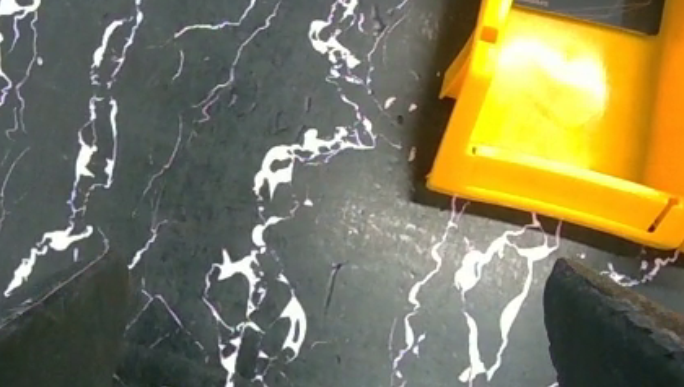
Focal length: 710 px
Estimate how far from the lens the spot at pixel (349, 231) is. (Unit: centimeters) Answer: 34.2 cm
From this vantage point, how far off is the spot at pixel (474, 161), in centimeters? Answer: 30.7 cm
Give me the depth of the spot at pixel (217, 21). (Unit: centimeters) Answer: 35.3 cm
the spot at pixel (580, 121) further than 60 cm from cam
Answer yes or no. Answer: No
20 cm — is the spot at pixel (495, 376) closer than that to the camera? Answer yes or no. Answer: No
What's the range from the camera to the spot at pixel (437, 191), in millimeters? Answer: 321 mm
